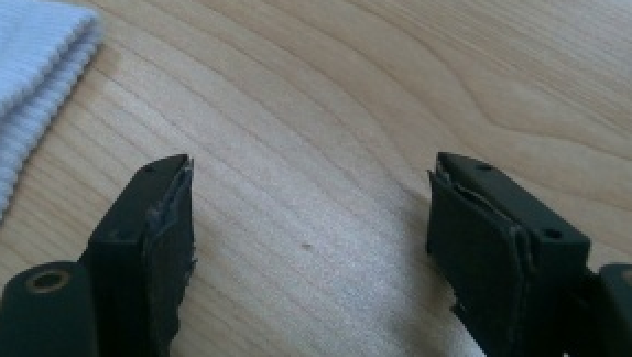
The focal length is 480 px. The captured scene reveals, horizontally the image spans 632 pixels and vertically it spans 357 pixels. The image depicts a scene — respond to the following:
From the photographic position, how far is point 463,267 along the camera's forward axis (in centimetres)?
8.4

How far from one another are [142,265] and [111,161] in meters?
0.06

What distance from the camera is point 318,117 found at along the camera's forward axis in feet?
0.41

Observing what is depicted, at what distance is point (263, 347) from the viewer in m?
0.10

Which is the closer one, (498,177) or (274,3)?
(498,177)

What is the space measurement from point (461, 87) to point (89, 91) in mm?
100

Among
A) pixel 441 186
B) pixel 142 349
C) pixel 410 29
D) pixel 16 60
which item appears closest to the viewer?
pixel 142 349

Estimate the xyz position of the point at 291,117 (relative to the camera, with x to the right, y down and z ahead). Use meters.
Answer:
(-0.007, -0.016, 0.124)

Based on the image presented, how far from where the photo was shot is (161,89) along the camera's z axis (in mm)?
126

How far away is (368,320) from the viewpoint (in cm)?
10.6

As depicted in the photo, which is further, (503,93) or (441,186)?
(503,93)

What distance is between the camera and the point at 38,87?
11.6cm

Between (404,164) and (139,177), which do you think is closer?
(139,177)

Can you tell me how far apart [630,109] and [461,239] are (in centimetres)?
7.7

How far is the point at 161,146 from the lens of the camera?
12.0cm

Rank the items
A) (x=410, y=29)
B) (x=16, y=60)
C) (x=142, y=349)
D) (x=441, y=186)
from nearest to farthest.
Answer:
(x=142, y=349) < (x=441, y=186) < (x=16, y=60) < (x=410, y=29)

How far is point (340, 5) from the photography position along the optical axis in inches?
5.47

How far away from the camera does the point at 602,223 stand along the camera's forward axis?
117 mm

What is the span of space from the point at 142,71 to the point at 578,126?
4.53 inches

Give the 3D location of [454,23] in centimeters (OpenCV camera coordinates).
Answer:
(3.9, -4.4, 13.8)

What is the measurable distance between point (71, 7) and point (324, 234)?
9.1 centimetres

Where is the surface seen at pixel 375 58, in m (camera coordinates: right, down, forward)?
(0.016, -0.033, 0.132)

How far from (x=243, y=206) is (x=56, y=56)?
0.06 metres
